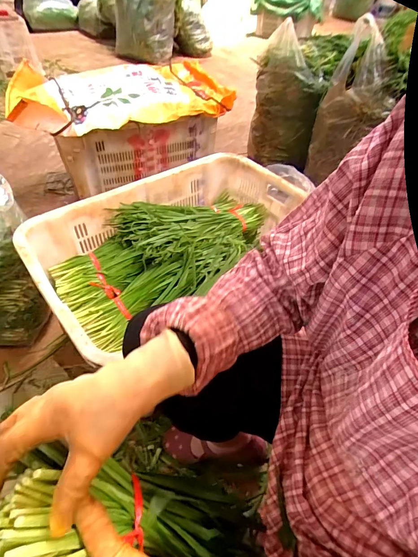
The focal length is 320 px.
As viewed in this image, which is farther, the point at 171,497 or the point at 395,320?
the point at 171,497

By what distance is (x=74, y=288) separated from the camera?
767 millimetres

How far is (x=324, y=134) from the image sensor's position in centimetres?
118.6

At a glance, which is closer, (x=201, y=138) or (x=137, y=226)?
(x=137, y=226)

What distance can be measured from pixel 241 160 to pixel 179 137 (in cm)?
39.9

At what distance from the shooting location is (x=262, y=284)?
0.369 metres

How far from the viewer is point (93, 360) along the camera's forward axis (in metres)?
0.523

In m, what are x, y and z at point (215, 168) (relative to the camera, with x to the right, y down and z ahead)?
(0.020, -0.333, 0.981)

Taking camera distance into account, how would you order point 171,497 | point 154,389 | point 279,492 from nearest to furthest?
point 154,389
point 171,497
point 279,492

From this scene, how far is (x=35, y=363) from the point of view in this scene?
0.894m

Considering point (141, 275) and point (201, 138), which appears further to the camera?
point (201, 138)

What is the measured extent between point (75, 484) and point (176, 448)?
1.702 feet

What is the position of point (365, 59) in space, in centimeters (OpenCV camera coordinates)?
(49.7, -69.6, 103.0)

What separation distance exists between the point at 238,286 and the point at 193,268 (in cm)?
38.4

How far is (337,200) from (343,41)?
1489 mm

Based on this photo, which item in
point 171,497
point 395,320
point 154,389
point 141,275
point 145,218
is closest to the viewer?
point 395,320

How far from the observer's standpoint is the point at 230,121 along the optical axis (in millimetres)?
1965

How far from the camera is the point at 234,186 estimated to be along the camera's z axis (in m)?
1.048

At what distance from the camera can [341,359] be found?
0.320 metres

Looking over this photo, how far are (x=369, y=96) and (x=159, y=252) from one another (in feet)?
2.867

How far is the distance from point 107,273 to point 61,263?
0.136 metres

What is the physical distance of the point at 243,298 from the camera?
363 mm

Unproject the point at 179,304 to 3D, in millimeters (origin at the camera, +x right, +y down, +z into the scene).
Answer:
(-33, 28, 358)
